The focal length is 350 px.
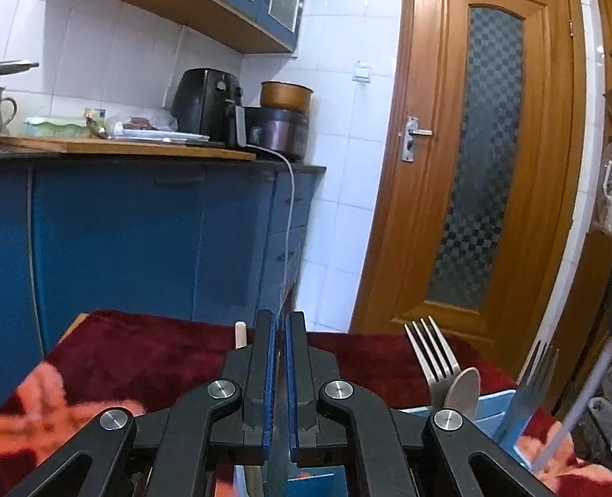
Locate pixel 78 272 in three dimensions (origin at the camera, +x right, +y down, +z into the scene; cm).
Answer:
(-42.6, 5.1, 55.5)

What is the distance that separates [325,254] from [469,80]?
3.255ft

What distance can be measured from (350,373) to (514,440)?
221 millimetres

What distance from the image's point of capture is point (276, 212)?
1.26 meters

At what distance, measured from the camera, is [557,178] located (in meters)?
1.12

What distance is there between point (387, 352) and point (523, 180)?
1.14 metres

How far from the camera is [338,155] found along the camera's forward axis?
1490mm

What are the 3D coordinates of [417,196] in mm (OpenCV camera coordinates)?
(443, -199, 1315)

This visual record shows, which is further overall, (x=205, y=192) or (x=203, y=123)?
(x=203, y=123)

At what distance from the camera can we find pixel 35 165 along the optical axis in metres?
0.42

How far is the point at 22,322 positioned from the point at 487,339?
1.59m

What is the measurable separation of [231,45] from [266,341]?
165.6cm

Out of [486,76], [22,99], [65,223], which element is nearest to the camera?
[65,223]

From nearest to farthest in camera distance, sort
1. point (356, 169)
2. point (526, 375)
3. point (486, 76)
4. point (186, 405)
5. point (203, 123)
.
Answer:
point (186, 405)
point (526, 375)
point (203, 123)
point (486, 76)
point (356, 169)

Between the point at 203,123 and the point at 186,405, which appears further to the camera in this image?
the point at 203,123

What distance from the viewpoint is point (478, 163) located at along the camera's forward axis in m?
1.23

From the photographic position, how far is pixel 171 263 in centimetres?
80.6

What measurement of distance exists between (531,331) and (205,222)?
137.6 cm

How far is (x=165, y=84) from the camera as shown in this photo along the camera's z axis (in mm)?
1179

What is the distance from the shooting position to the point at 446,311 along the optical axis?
137.7cm

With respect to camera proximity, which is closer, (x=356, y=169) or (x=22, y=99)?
(x=22, y=99)

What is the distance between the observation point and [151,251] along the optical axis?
0.73m

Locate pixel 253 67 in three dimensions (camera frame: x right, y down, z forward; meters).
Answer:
(-0.254, -0.898, 1.556)
